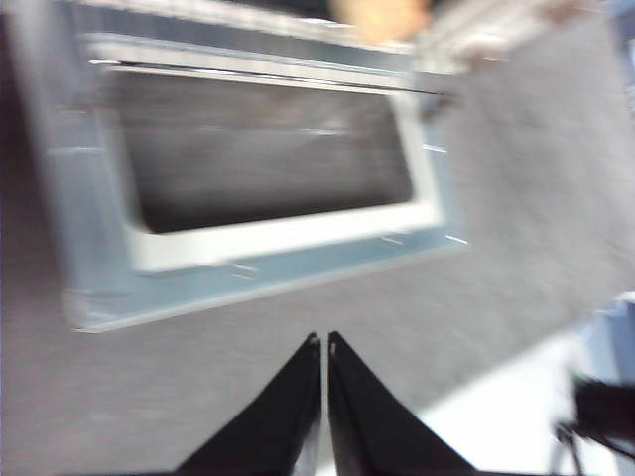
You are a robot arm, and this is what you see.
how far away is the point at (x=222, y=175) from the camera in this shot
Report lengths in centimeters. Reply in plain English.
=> The distance between the camera and the point at (x=222, y=175) comes out to 30.7 cm.
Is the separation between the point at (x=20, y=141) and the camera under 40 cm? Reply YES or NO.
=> YES.
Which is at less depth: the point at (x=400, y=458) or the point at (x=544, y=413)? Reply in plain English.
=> Looking at the point at (x=400, y=458) and the point at (x=544, y=413), the camera sits closer to the point at (x=400, y=458).
